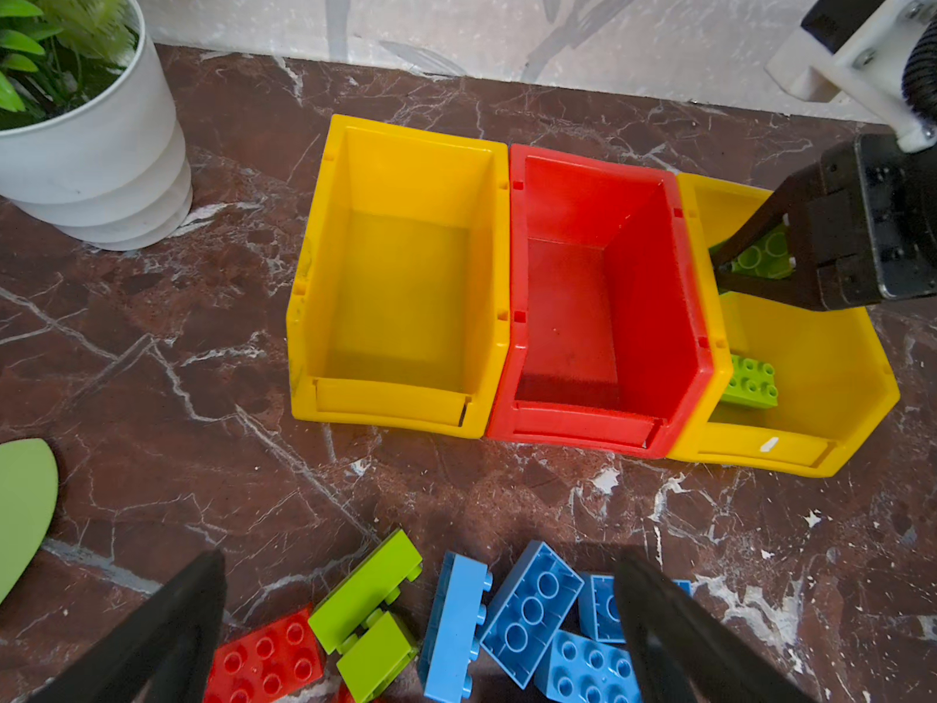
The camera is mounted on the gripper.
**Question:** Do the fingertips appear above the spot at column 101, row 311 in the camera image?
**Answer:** No.

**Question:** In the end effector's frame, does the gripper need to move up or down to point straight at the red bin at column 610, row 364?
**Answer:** To aim directly at the red bin at column 610, row 364, the end effector must shift, in its own frame, down.

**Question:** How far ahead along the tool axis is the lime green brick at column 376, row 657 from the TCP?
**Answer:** It's 1.8 inches.

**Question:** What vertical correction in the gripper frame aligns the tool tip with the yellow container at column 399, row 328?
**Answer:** It's 1.3 inches down in the gripper's frame.

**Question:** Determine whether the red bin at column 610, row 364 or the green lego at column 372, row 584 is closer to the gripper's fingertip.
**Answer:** The green lego is the nearer one.

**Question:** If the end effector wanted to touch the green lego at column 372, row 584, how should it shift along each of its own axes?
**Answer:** Move 0.9 inches left, 4.5 inches down and 3.0 inches forward.

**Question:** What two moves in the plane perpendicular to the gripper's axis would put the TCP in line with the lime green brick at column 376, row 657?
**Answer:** Just 0.8 inches left and 4.7 inches down.

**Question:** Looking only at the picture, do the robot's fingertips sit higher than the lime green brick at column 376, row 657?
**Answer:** Yes.

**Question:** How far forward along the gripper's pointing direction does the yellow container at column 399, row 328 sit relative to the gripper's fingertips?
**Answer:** 8.3 inches more.

